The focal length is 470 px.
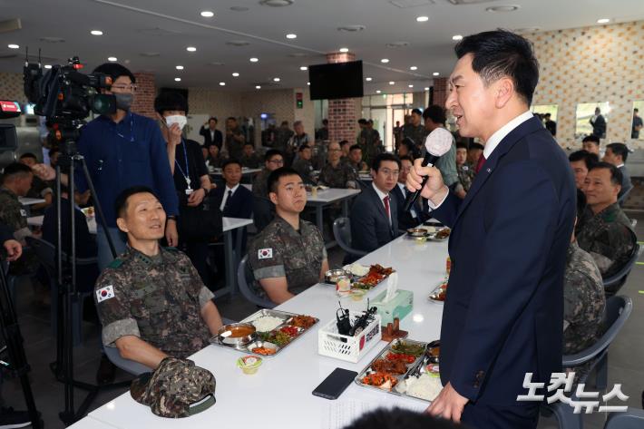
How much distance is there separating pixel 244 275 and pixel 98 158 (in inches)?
42.7

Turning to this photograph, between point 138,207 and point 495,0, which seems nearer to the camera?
point 138,207

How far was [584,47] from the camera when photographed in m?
8.01

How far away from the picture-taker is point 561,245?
1169mm

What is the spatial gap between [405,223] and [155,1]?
411 centimetres

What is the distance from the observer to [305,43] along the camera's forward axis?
875cm

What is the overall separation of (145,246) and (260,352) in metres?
0.90

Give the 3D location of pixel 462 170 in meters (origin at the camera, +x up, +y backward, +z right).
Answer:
(0.59, -6.28, 1.89)

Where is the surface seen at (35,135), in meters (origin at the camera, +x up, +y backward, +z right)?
(2.11, -12.44, -7.64)

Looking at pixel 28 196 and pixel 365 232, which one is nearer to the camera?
pixel 365 232

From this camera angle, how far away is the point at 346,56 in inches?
392

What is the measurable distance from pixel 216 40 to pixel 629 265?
7.48 metres

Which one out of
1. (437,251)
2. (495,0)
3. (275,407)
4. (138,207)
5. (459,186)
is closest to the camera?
(275,407)

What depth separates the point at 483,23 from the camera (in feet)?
24.5

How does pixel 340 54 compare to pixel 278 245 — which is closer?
pixel 278 245

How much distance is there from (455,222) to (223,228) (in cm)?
319

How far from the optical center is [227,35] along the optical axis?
26.2 ft

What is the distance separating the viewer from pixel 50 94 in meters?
2.11

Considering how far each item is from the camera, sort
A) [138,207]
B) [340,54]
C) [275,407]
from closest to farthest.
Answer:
[275,407]
[138,207]
[340,54]

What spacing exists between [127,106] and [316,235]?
4.42 ft

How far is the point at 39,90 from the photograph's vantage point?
212cm

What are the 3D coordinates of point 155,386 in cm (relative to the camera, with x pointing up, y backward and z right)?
(-52, -140, -50)

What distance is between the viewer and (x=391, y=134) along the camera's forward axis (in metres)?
22.0
